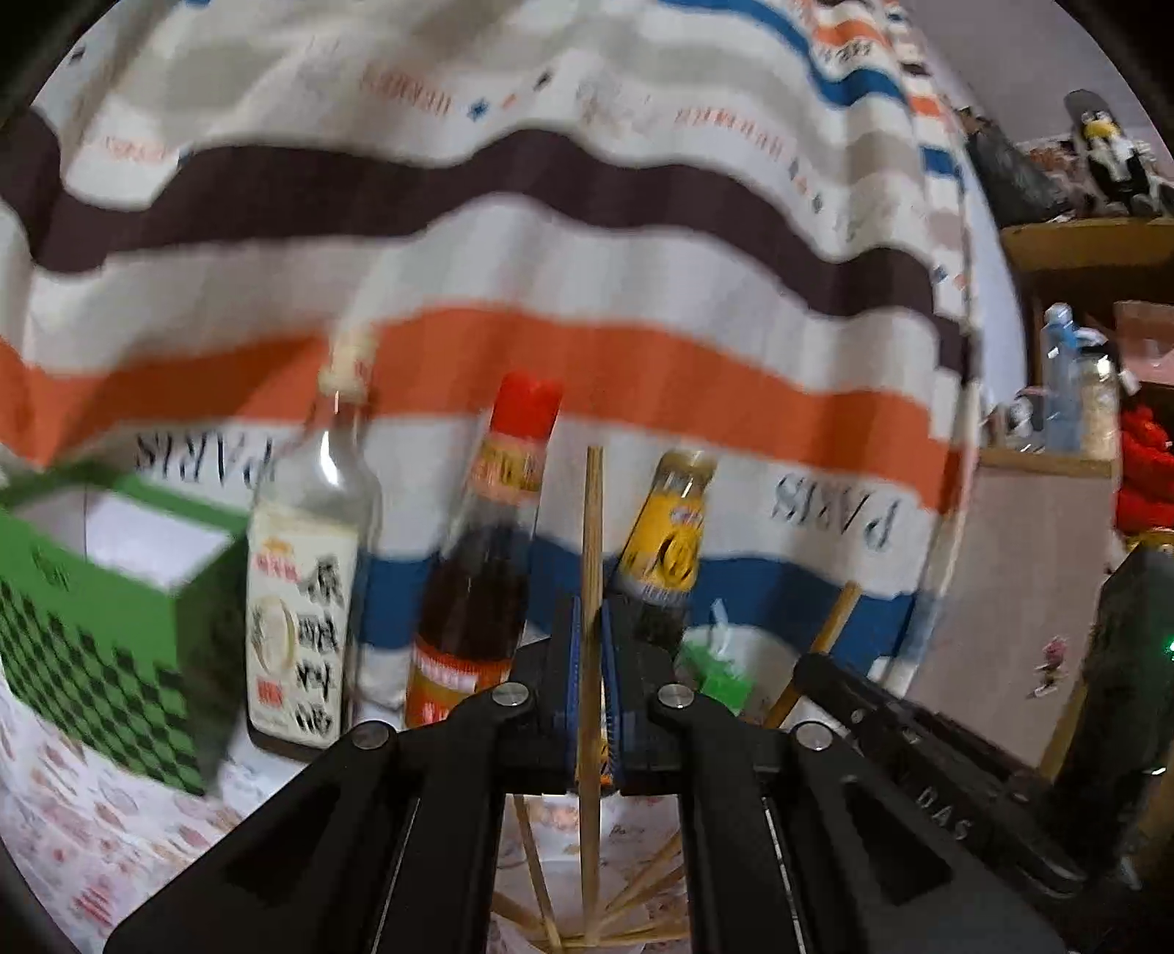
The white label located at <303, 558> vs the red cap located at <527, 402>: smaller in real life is the red cap.
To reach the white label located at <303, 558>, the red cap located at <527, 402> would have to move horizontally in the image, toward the left.
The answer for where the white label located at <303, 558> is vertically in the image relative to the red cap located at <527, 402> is down.
